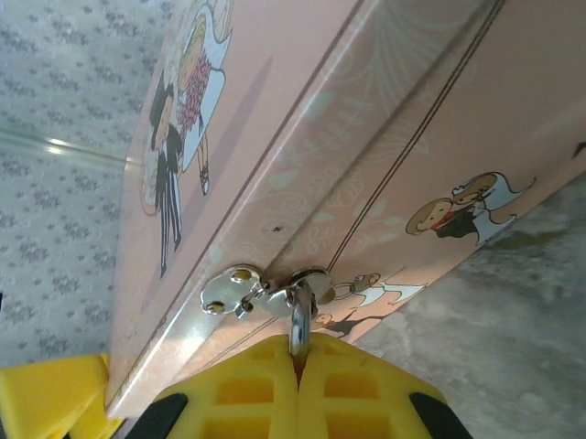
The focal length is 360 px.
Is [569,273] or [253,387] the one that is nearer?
[253,387]

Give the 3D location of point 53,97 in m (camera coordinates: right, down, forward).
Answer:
(-0.445, -0.225, 0.653)

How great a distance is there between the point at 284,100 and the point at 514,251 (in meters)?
0.086

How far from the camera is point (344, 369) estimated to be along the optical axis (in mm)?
72

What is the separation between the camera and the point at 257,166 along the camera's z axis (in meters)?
0.067

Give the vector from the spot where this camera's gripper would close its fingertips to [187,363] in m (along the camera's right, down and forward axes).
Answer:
(-0.035, 0.010, 0.020)

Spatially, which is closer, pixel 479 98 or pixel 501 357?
pixel 479 98

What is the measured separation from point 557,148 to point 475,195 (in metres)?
0.020

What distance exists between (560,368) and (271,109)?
9.8cm

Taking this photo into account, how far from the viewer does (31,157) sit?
2.415ft

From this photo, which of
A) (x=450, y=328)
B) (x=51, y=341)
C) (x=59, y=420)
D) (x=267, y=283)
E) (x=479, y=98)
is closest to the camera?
(x=479, y=98)

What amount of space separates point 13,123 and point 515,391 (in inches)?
35.48

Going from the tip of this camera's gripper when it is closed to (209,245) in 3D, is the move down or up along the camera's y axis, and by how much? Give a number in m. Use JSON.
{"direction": "up", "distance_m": 0.030}

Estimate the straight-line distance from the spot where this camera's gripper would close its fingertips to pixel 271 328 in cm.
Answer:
1.4

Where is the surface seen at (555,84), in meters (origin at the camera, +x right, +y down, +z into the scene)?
(0.048, -0.025, 0.065)

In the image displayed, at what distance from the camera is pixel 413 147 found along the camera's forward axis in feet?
0.219

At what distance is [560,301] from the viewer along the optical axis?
0.095m

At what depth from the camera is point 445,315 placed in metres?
0.122

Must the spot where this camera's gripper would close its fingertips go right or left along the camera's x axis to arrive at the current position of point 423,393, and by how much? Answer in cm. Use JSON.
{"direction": "right", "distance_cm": 2.2}

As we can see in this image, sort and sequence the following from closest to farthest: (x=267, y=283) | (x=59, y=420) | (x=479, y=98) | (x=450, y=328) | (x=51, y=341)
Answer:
(x=479, y=98)
(x=267, y=283)
(x=450, y=328)
(x=59, y=420)
(x=51, y=341)

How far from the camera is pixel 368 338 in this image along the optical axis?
0.148m

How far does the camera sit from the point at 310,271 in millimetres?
89

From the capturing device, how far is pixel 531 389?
0.097 meters

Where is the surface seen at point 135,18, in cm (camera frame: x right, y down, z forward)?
(-23.2, -29.1, 51.3)

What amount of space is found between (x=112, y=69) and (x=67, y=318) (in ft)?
1.519

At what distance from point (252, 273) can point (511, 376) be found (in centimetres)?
8.1
